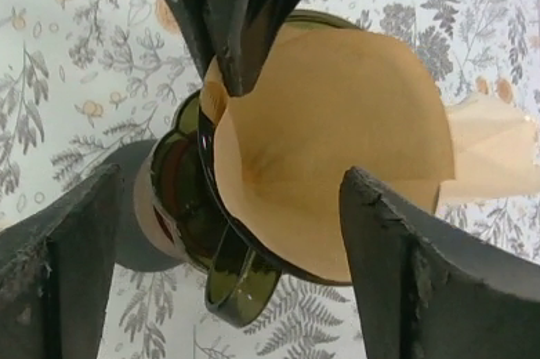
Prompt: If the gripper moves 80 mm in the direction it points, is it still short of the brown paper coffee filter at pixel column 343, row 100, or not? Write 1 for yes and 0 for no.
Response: 0

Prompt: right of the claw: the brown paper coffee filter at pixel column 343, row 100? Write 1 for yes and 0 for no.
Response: 1

